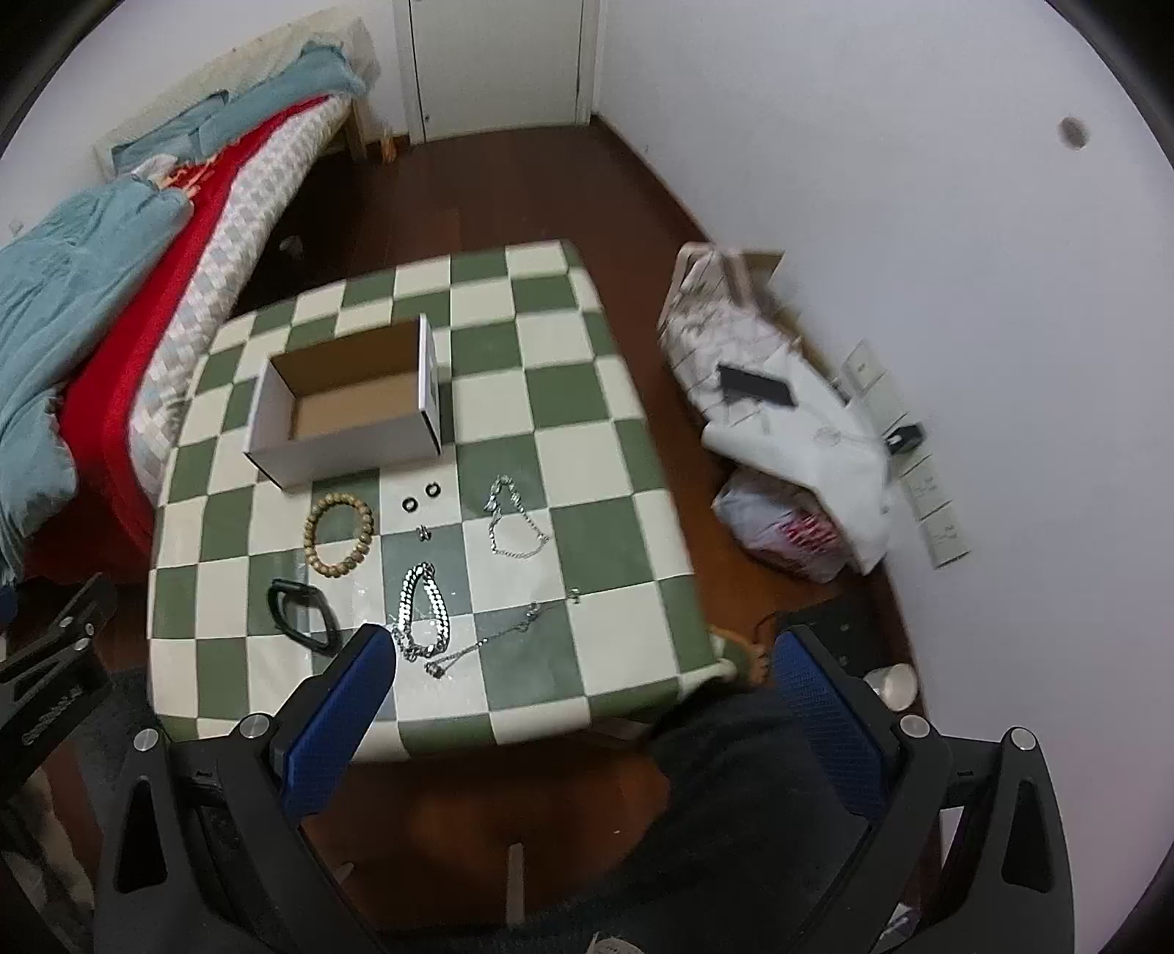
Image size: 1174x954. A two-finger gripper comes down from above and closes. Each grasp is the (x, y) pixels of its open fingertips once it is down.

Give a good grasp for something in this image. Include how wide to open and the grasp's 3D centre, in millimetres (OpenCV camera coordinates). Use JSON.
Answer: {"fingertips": [[283, 645], [306, 574]], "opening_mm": 67, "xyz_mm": [-247, 95, 321]}

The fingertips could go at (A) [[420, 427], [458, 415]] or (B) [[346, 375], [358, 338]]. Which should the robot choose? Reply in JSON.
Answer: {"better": "B", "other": "finger_hits_object"}

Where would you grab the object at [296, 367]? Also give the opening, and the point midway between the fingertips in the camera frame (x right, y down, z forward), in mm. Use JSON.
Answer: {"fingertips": [[412, 389], [448, 377]], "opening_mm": 34, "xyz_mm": [-139, -104, 384]}

